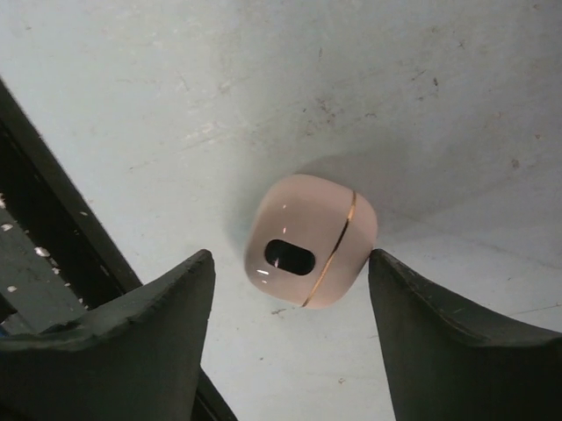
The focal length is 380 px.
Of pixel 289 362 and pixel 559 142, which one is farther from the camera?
pixel 289 362

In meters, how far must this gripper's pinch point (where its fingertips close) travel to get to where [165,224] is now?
0.06

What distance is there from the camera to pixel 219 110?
13.6 cm

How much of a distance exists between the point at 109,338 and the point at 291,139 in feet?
0.30

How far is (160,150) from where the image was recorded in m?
0.15

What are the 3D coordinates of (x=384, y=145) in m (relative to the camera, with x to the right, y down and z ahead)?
(0.037, -0.024, 0.136)

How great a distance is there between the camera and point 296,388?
209 mm

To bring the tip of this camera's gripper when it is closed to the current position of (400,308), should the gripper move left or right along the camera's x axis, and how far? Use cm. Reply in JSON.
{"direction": "right", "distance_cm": 3.0}

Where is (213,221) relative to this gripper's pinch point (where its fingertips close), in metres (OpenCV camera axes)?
(-0.031, -0.013, 0.011)

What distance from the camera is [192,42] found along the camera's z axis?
0.412ft

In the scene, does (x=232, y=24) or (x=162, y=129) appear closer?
(x=232, y=24)

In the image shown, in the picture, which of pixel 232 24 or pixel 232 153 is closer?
pixel 232 24

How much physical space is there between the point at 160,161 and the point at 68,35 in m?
0.05

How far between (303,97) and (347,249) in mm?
55

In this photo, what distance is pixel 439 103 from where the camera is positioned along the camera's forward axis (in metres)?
0.13

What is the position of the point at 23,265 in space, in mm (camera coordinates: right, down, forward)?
(-122, 26, 181)

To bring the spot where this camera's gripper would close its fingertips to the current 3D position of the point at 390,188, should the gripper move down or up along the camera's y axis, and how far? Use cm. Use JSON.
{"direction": "up", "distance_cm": 2.7}

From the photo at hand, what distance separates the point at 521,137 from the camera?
0.13m

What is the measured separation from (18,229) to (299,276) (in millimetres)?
129

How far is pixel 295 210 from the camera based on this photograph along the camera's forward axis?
13.2 centimetres

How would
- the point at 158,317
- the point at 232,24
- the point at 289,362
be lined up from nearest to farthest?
the point at 158,317 < the point at 232,24 < the point at 289,362

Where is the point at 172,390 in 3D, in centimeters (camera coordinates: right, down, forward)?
(-2.8, 4.7, 9.9)

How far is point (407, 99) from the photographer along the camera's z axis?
127 mm

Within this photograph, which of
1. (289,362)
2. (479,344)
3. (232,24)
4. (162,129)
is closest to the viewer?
(479,344)

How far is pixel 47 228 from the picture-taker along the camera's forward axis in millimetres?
175

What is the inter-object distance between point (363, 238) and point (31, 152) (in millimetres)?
143

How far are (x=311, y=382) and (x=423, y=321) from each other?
141 mm
